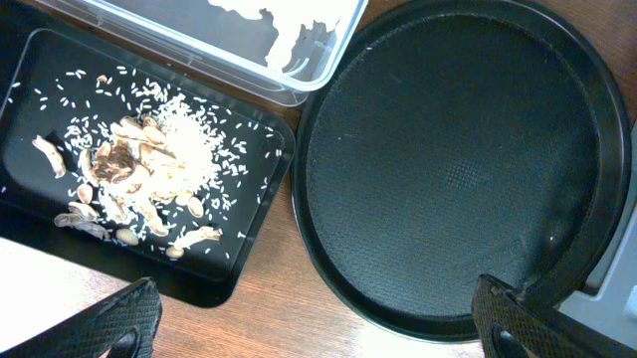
lens-to-spot at [130, 264] distance: 30.8 centimeters
distance from the spot at [570, 209] to the spot at [130, 264]: 47.5 centimeters
sensor-to-spot at [570, 209] distance: 36.6 centimeters
lens-to-spot at [586, 92] distance: 35.1 centimeters
estimated depth of the spot at [298, 332]: 34.8 centimeters
